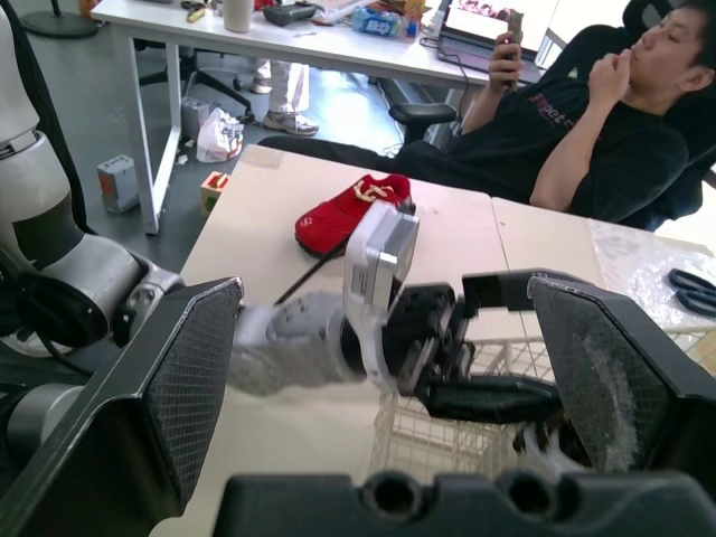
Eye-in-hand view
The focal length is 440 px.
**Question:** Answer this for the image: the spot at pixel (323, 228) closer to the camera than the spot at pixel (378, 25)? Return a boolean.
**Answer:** true

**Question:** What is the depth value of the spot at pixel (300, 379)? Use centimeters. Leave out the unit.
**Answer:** 29.5

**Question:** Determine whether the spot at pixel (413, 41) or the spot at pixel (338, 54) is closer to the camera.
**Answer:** spot at pixel (338, 54)

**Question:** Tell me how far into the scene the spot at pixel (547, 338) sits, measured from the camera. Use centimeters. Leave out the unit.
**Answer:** 9.9

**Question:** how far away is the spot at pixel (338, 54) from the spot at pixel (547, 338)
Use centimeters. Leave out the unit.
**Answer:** 114.3

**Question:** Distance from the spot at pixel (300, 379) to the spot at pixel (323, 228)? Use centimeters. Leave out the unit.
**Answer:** 24.8

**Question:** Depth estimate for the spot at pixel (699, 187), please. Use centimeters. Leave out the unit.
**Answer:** 93.8

